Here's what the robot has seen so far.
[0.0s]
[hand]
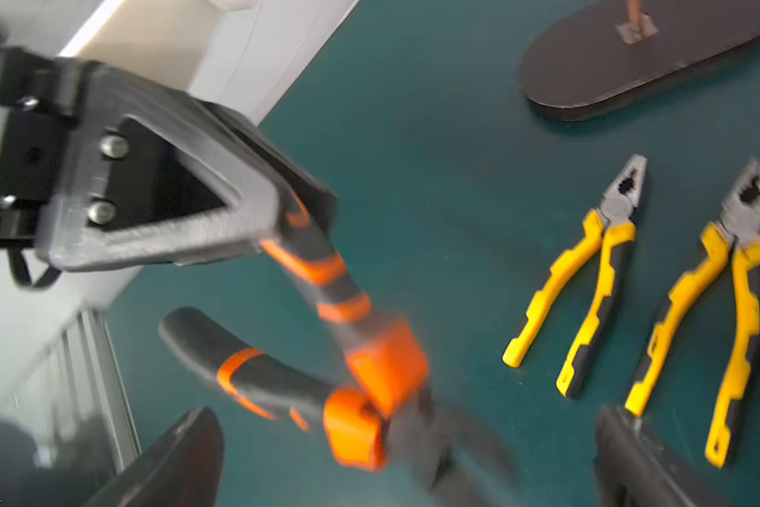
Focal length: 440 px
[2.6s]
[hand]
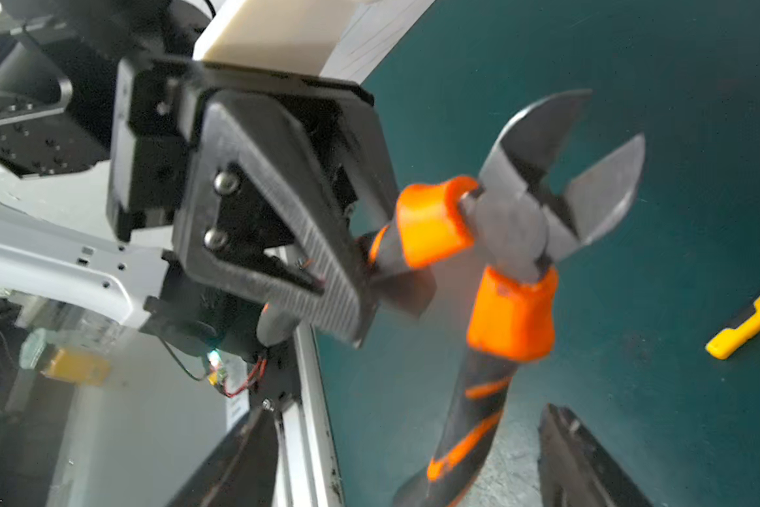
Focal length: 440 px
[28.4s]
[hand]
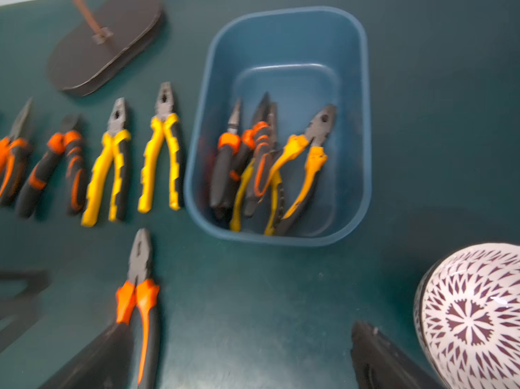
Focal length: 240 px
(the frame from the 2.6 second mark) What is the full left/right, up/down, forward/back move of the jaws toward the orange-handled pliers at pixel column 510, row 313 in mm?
Go 29 millimetres right, 11 millimetres up and 26 millimetres forward.
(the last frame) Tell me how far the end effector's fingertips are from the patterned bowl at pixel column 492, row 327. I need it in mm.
About 226 millimetres straight-line.
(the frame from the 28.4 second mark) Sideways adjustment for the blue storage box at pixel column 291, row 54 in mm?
Should be 75 millimetres right.
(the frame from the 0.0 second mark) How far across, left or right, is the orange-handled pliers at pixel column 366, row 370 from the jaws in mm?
Estimate: 9 millimetres left.
